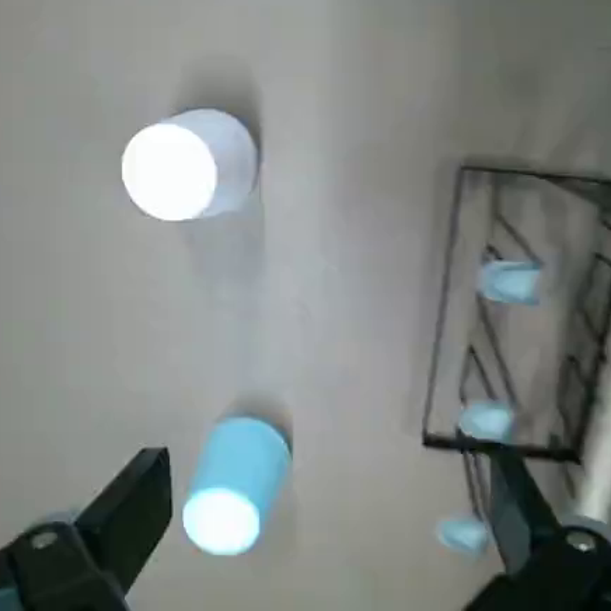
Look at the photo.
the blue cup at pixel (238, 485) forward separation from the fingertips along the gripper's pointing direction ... 21.6 centimetres
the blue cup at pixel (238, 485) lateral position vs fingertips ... 8.4 centimetres to the left
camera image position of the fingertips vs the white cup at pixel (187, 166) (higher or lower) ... lower
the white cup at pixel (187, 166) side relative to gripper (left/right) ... left
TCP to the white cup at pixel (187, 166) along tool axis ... 18.1 centimetres
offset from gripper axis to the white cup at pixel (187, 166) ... 10.0 centimetres to the left, 9.8 centimetres up
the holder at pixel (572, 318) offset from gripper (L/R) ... 16.9 centimetres to the right
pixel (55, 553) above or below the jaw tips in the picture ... below
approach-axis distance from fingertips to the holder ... 27.7 centimetres
